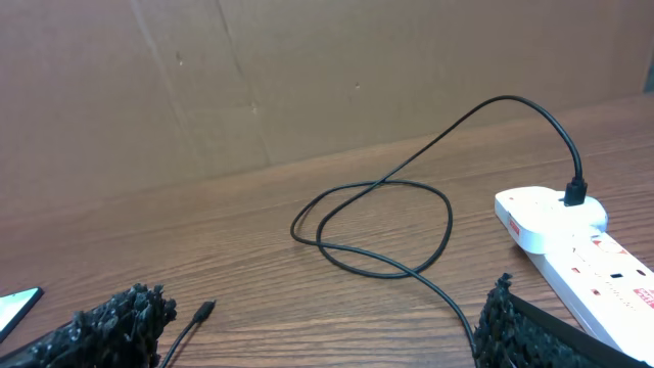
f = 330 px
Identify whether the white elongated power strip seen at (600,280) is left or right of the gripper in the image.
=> Right.
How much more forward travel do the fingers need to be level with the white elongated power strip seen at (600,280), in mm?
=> 125 millimeters.
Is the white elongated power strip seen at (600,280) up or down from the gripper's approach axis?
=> Down.
